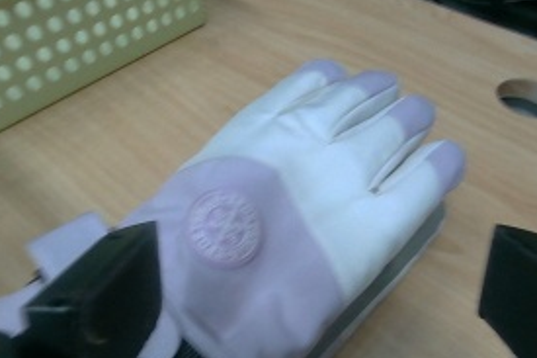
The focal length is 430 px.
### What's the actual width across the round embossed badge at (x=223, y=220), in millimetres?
28 mm

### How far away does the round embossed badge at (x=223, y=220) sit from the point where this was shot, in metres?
0.157 m

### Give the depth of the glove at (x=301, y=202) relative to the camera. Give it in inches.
6.6 in

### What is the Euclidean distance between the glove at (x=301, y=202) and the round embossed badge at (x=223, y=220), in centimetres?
3.2 cm

